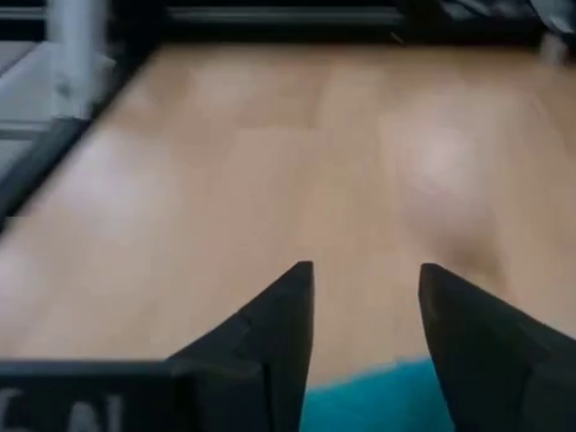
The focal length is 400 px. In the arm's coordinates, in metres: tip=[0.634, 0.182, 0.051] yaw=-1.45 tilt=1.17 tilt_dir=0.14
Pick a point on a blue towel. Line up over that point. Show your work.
Blue towel: at (383, 408)
Where the gripper would land: (366, 370)
Offset right in the image ≈ 0.004 m
Offset up in the image ≈ -0.014 m
Image right, in the arm's axes = (cos(yaw), sin(yaw)) = (cos(-1.45), sin(-1.45)) = (0.121, -0.993)
Image up, in the arm's axes = (-sin(yaw), cos(yaw)) = (0.993, 0.121)
Move = offset right · image right + offset up · image up = 0.004 · (0.121, -0.993) + (-0.014) · (0.993, 0.121) = (-0.013, -0.006) m
Target = tip + move = (0.634, 0.182) + (-0.013, -0.006) = (0.621, 0.176) m
Distance to move = √((-0.013)² + (-0.006)²) = 0.014 m
Lined up before moving (within 0.02 m)? 0.014 < 0.02, so yes
